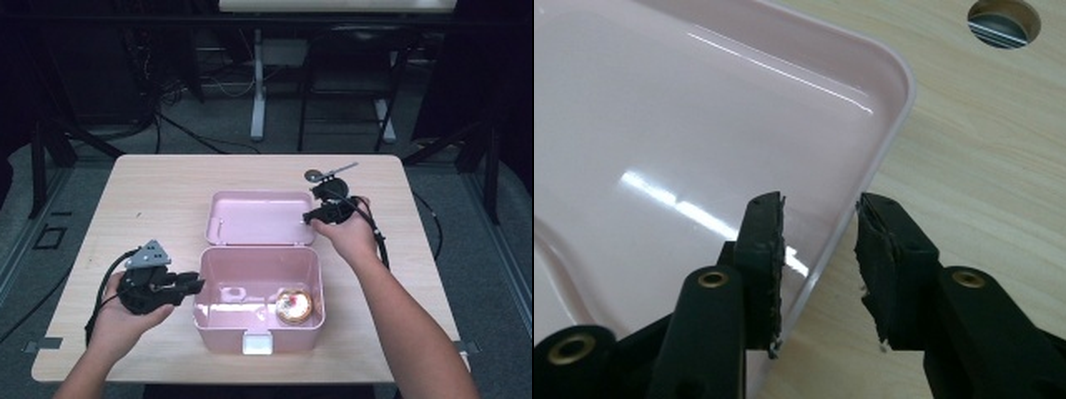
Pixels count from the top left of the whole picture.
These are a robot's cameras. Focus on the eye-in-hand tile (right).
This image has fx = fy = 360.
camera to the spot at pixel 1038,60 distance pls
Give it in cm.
25.2 centimetres
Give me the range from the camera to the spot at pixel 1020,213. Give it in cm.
21.6 centimetres
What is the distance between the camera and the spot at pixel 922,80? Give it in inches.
9.9 inches
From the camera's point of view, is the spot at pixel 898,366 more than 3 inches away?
Yes
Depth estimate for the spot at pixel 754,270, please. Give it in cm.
7.4 centimetres
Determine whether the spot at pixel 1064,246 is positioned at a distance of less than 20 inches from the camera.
Yes
